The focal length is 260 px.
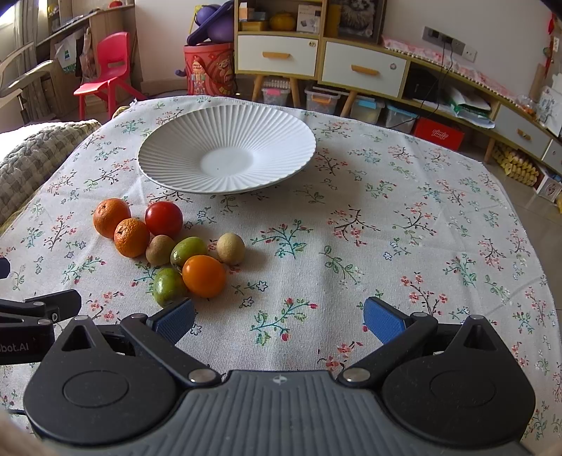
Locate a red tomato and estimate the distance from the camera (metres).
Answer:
(164,218), 0.218 metres

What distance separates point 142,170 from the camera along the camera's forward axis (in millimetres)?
234

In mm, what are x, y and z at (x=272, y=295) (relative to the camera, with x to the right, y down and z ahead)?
(-5, 45, 204)

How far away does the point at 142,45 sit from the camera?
1145 millimetres

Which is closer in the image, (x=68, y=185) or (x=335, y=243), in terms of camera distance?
(x=335, y=243)

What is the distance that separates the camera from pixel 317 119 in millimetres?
417

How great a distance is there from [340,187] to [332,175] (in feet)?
0.08

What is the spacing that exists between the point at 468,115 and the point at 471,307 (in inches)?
47.07

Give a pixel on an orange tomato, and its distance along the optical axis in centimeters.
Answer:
(204,275), 18.4 centimeters

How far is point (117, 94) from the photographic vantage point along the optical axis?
3.602 feet

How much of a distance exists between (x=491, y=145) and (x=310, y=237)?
1435 millimetres

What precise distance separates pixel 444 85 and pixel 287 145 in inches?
47.57

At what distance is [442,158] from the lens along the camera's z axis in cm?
39.8

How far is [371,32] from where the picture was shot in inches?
36.83

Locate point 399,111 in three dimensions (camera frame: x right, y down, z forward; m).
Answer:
(0.584, -0.621, 1.065)

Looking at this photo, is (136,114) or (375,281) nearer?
(375,281)

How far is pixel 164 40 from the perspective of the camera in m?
1.12

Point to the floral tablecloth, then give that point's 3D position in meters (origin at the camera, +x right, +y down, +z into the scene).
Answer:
(386, 246), at (0.108, 0.007, 0.247)

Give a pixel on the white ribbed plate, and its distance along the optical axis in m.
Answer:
(228,154), 0.321 m

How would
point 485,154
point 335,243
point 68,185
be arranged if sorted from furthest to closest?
1. point 485,154
2. point 68,185
3. point 335,243

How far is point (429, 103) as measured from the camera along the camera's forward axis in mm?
959
